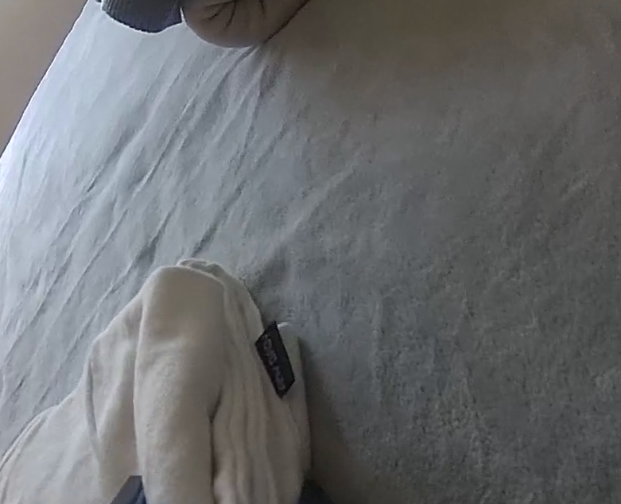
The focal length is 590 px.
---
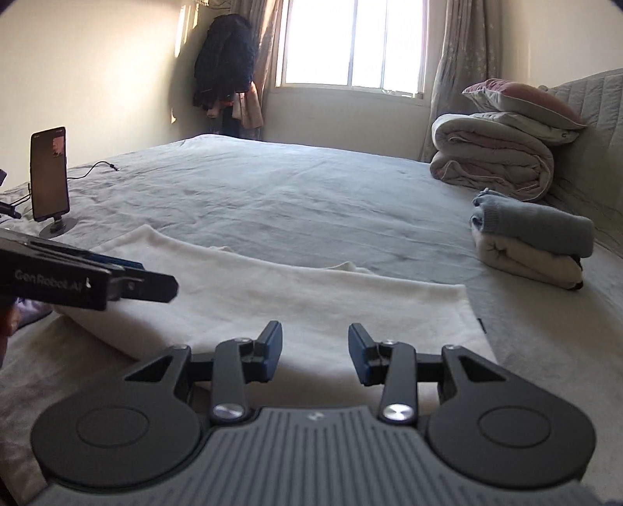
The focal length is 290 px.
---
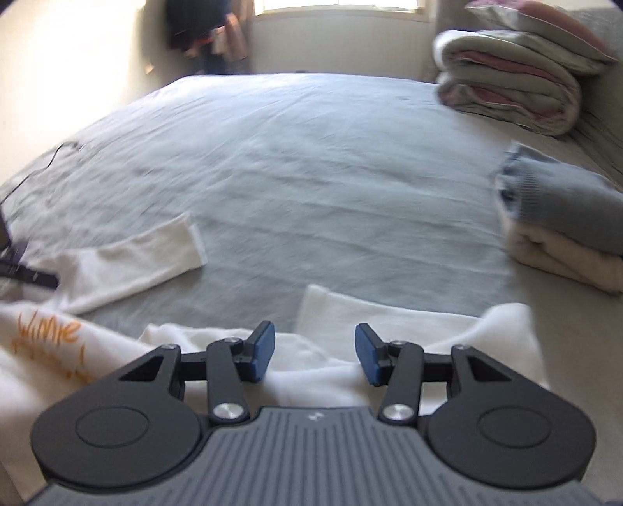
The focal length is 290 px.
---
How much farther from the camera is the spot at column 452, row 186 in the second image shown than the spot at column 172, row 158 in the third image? 40.6 centimeters
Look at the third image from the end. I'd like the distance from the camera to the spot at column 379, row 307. 15.8 centimeters
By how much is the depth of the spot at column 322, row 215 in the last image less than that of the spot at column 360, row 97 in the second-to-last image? 195.3 centimeters
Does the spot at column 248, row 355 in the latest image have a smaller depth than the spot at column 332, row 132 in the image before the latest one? yes
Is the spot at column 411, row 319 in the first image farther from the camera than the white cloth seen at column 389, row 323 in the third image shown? no
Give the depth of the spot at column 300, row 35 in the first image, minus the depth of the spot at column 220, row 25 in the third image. -137.9 centimeters
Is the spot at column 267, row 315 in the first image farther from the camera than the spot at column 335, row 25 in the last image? no
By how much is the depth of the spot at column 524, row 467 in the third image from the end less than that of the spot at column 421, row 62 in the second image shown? 188.7 centimeters
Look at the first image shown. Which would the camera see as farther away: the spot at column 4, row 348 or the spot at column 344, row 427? the spot at column 4, row 348
